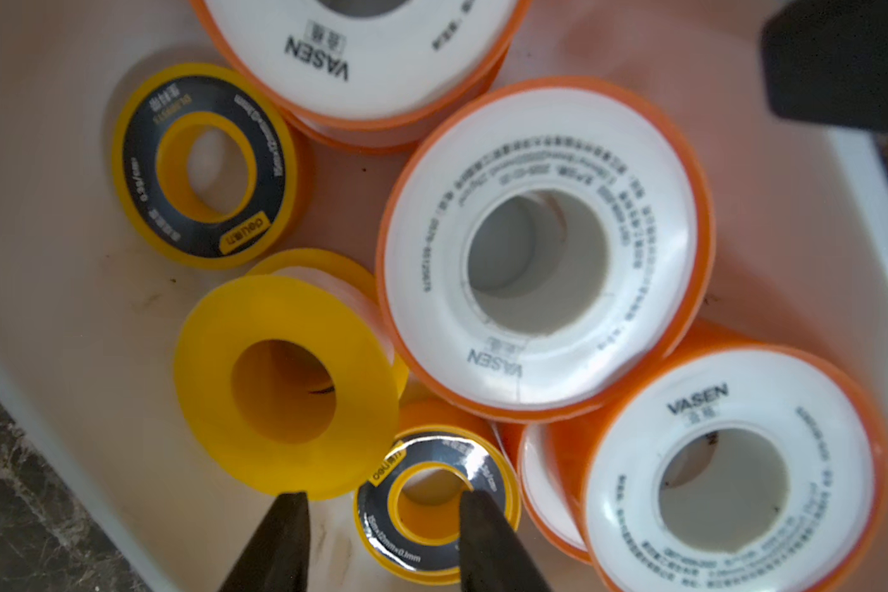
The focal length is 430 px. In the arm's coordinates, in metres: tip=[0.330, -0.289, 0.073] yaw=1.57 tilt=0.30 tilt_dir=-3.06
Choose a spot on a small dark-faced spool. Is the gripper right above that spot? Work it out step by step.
Small dark-faced spool: at (425, 549)
Going straight down, the gripper lands at: (382, 480)
Error right in the image ≈ 0.013 m
Error up in the image ≈ -0.046 m
Image right, in the arm's axes = (cos(yaw), sin(yaw)) = (cos(1.57), sin(1.57)) = (0.001, 1.000)
Image up, in the arm's axes = (-sin(yaw), cos(yaw)) = (-1.000, 0.001)
Move = error right × image right + error up × image up = 0.013 × (0.001, 1.000) + (-0.046) × (-1.000, 0.001) = (0.046, 0.013) m
Goal = tip + move = (0.330, -0.289) + (0.046, 0.013) = (0.376, -0.276) m
Length of the move = √(0.046² + 0.013²) = 0.048 m
Lined up (within 0.02 m)? 0.048 ≥ 0.02, so no
